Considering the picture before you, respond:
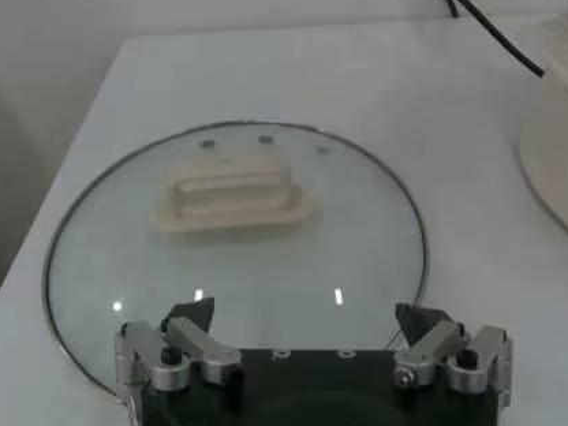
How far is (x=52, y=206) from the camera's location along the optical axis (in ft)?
1.25

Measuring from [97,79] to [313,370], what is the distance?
61.2cm

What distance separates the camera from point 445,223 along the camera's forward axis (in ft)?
1.16

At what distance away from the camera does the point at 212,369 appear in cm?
14.3

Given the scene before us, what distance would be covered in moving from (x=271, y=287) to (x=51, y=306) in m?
0.15

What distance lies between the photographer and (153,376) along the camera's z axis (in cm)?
14.2

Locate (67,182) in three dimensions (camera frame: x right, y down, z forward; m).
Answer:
(-0.195, -0.028, 0.402)

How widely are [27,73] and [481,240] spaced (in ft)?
2.05

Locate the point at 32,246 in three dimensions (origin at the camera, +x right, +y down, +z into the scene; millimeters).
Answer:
(-198, 26, 351)

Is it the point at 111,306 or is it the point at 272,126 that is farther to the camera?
the point at 272,126

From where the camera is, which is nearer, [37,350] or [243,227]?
[37,350]

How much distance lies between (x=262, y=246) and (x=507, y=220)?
19.3 centimetres

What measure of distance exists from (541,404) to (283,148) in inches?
10.74

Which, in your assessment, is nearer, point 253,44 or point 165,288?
point 165,288

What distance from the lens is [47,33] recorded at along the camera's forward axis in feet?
1.93

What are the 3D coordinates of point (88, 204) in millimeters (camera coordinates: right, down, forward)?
(-164, -8, 375)

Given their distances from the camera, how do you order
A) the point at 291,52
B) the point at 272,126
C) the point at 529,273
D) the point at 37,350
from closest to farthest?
the point at 37,350 < the point at 529,273 < the point at 272,126 < the point at 291,52

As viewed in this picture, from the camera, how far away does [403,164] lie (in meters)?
0.40

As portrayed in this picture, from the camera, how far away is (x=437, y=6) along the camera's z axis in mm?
605

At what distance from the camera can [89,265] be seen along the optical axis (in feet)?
1.08

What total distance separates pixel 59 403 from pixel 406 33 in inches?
21.91

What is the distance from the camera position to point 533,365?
0.894ft

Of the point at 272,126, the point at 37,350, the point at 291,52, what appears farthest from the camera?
the point at 291,52
